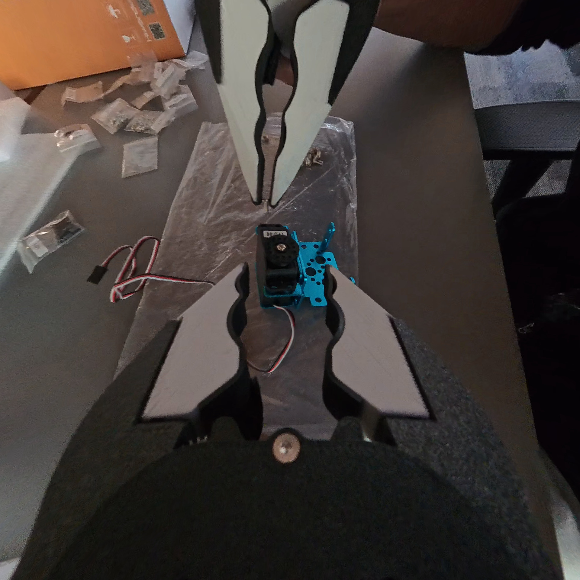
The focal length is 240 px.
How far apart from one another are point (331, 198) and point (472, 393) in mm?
178

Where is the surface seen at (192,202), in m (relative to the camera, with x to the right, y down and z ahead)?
(-0.095, -0.086, 0.237)

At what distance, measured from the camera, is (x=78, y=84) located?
1.185 feet

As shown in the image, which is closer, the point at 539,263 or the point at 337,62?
the point at 337,62

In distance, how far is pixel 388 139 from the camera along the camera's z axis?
9.46 inches

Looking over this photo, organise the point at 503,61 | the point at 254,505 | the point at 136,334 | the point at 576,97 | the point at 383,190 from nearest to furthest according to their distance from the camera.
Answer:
the point at 254,505 → the point at 136,334 → the point at 383,190 → the point at 576,97 → the point at 503,61

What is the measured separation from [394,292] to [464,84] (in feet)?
0.85

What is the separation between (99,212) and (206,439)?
278 millimetres

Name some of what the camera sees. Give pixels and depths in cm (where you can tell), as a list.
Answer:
- chair [527, 125]: 32.7 cm
- black servo [276, 260]: 13.7 cm
- small screw [266, 205]
- blue perforated metal bracket [315, 276]: 18.2 cm
- clear plastic bag [219, 194]
- orange box [78, 34]: 32.2 cm

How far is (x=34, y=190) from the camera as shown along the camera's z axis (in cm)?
26.8

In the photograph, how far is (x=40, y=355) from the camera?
193mm

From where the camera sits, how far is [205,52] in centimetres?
35.2

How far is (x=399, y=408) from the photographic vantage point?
63mm

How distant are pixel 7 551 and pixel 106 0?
53.3cm

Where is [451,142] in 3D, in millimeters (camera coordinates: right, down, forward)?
(152, -139, 229)

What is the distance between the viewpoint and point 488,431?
0.192ft

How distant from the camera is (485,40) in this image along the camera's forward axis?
264 millimetres

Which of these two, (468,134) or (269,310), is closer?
(269,310)
